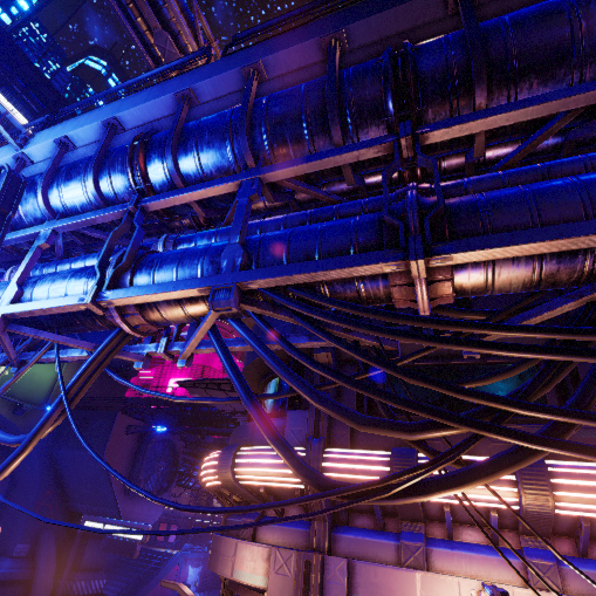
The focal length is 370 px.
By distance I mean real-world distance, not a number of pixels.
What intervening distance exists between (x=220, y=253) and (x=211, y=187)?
4.61 feet

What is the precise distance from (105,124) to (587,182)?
8.66 meters

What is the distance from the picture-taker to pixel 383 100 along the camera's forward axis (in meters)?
5.71

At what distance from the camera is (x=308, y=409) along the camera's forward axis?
25.5 ft

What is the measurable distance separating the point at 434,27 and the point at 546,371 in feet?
18.4

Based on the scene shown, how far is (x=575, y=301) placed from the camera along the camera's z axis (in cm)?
437

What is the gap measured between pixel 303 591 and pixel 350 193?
7.38m

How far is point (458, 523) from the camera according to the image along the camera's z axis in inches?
263

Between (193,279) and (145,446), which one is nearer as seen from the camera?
(193,279)

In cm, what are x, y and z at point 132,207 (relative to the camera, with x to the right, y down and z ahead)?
(-318, -173, 698)

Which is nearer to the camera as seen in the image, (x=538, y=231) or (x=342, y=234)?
(x=538, y=231)

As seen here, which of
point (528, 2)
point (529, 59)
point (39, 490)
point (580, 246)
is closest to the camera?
point (580, 246)

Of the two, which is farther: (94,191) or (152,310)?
(94,191)

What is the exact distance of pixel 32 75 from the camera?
1537 inches

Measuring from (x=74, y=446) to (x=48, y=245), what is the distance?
22.0 m

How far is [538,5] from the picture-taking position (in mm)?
5256

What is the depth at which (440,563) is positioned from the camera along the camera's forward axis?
634cm

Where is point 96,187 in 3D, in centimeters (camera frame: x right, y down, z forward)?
(-411, -224, 736)

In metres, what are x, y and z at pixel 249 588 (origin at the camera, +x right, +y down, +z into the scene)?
(-0.94, 5.51, 7.06)

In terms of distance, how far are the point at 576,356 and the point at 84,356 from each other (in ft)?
28.6

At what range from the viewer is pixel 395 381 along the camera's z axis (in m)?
8.63

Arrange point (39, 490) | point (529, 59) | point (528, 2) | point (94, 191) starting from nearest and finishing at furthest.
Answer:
point (529, 59)
point (528, 2)
point (94, 191)
point (39, 490)

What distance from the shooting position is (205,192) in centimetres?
661
